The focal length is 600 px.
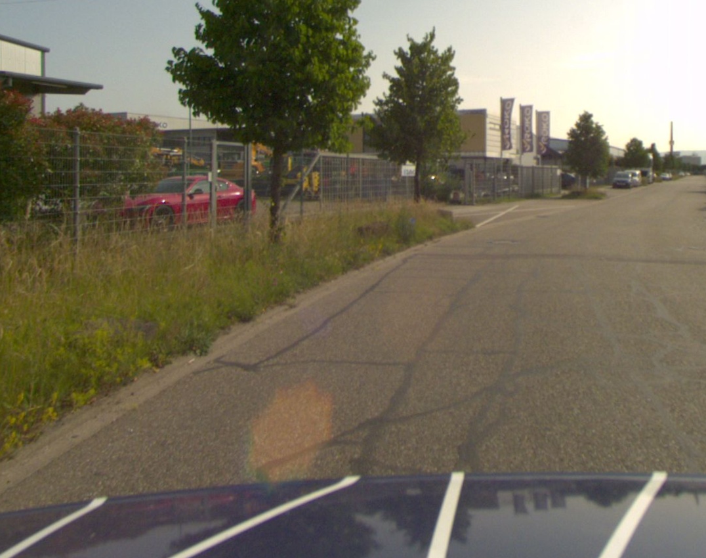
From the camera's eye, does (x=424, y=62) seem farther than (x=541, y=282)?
Yes

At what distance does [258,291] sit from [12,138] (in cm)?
413

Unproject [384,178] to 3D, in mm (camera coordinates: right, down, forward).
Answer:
(1189, -3393, 20423)

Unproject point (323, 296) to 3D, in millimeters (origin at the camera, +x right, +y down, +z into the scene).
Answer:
(-335, 216, 8525)

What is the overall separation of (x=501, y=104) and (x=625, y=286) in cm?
2682

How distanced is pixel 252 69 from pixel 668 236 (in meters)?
12.3

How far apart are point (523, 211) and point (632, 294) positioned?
1856 cm

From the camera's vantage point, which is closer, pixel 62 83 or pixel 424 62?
pixel 424 62

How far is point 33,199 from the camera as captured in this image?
360 inches

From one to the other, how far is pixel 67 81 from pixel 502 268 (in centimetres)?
2567

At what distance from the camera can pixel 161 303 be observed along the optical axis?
6.20 m

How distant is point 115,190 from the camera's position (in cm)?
1315

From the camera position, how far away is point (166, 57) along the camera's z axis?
8.72m

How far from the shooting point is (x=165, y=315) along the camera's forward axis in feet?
20.6

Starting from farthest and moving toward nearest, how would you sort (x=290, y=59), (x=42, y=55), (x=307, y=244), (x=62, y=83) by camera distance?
(x=42, y=55), (x=62, y=83), (x=307, y=244), (x=290, y=59)

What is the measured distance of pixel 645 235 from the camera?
15.3m

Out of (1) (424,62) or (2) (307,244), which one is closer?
(2) (307,244)

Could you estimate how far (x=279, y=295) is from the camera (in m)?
7.68

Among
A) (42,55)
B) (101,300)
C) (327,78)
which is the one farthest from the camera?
(42,55)

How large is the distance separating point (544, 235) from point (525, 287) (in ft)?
25.5

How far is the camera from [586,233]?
15912mm

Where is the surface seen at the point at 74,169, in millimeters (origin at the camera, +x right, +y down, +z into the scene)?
(-4835, -2020, 11535)

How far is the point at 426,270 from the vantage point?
10.4 metres
